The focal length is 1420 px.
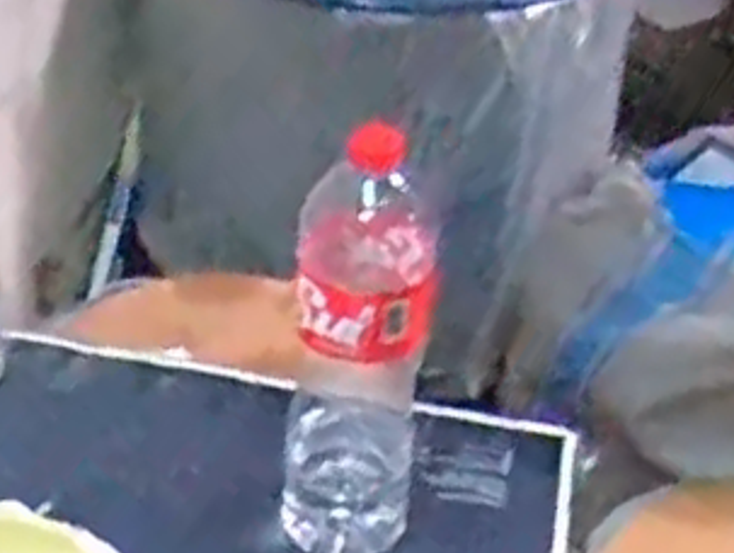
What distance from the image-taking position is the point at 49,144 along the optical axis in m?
1.836

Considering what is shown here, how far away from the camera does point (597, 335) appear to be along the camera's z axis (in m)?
1.613

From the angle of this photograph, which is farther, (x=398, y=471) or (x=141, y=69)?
(x=141, y=69)

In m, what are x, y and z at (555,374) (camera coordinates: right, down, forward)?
(0.219, 0.115, 1.674)

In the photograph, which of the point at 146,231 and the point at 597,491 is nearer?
the point at 597,491

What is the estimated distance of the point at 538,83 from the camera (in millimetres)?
1643

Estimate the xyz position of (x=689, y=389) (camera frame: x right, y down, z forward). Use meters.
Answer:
(0.349, 0.123, 1.571)

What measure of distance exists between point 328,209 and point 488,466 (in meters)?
0.293

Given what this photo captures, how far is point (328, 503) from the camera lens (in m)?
1.011

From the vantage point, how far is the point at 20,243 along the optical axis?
5.639 feet

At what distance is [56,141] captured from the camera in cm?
184.3

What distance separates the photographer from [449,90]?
1675mm

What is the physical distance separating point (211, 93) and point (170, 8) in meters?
0.122

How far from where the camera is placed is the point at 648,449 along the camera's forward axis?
1.646 metres

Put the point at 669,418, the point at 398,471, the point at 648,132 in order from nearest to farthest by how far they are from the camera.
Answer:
the point at 398,471 < the point at 669,418 < the point at 648,132

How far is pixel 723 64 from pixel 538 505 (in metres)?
0.898

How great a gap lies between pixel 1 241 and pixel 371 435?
0.834m

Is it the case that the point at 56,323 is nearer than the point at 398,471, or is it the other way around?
the point at 398,471

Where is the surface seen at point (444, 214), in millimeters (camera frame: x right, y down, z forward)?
(91, -73, 1691)

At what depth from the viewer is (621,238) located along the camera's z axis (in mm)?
1618

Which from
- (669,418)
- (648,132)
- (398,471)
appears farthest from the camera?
(648,132)

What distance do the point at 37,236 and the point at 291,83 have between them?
0.386m

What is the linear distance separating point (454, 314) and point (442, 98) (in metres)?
0.255
